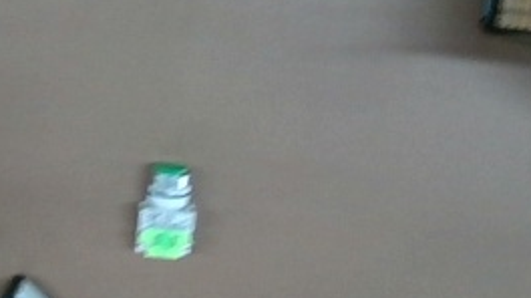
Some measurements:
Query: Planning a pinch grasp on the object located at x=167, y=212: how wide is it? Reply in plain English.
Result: Edge to edge, the object located at x=167, y=212 spans 41 mm.
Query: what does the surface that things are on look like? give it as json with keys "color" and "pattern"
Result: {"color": "brownish grey", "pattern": "plain"}
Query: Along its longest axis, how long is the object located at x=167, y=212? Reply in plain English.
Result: Physically, the object located at x=167, y=212 is about 66 mm in length.
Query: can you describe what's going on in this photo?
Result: it's a blurry view of a mostly empty, plain brownish-grey surface. a small bottle-shaped item with a green top, a pale silvery body and a bright green patch near its base sits left of centre. a tan thing with a dark edge pokes in at the top right corner, and part of a dark and pale object shows at the bottom left.
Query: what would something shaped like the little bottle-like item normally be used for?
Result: holding liquid
